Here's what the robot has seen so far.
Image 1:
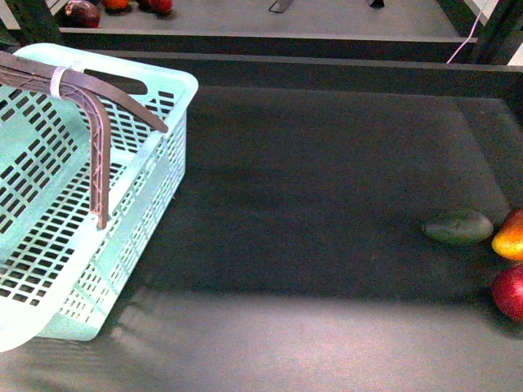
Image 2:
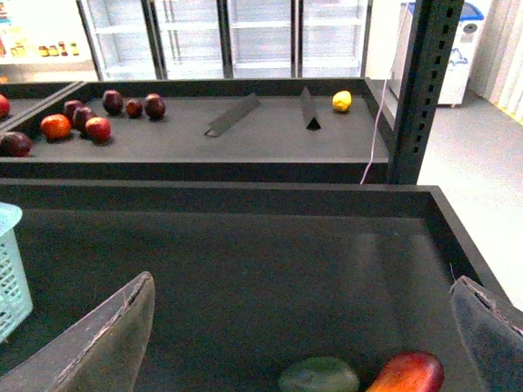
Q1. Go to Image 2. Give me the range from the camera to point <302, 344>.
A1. Depth: 53.8 cm.

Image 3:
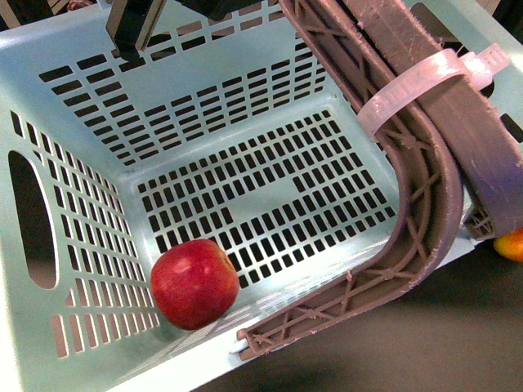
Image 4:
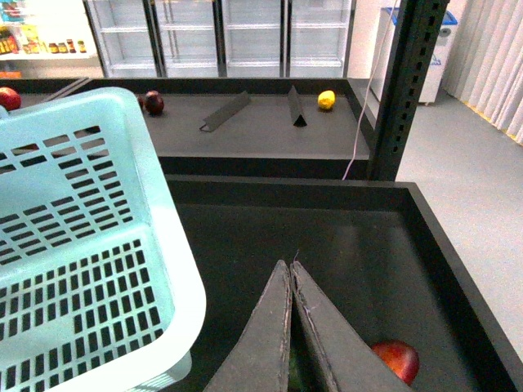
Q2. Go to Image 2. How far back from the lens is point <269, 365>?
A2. Approximately 50.9 cm.

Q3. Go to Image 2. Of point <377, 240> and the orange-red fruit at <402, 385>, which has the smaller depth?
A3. The orange-red fruit at <402, 385>, by the look of it.

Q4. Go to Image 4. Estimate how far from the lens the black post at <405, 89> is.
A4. Around 64.6 cm.

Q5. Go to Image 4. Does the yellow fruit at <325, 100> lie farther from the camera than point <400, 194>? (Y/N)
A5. Y

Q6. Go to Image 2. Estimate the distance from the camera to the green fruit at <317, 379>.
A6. 45.1 cm or so.

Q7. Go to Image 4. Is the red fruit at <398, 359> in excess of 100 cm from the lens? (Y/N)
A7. N

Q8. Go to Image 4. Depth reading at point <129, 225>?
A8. The camera is 43.9 cm from point <129, 225>.

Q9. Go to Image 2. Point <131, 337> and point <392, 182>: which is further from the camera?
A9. That would be point <392, 182>.

